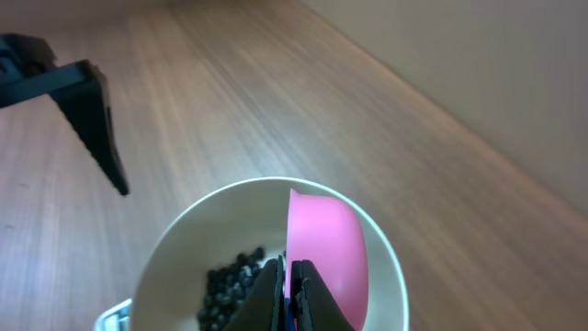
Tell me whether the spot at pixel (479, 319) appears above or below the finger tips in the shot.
In the shot, the spot at pixel (479, 319) is below the finger tips.
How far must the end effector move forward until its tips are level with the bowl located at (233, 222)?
The along-axis distance from the fingertips to the bowl located at (233, 222) works out to 139 mm.
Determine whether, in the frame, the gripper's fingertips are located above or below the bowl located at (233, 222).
In the frame, the gripper's fingertips are below the bowl located at (233, 222).
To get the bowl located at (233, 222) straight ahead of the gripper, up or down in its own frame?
In gripper coordinates, pointing straight at the bowl located at (233, 222) requires the gripper to move down.
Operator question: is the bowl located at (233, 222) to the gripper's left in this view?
yep
